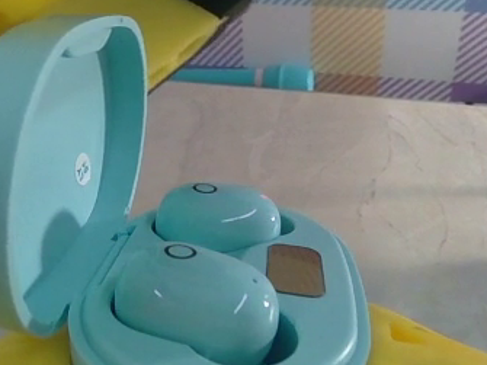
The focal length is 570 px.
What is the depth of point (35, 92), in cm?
5.8
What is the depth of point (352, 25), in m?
0.698
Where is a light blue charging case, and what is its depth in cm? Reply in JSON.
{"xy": [39, 234], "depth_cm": 8.3}
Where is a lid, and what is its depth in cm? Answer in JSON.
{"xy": [48, 128], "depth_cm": 8.5}
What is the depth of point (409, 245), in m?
0.437
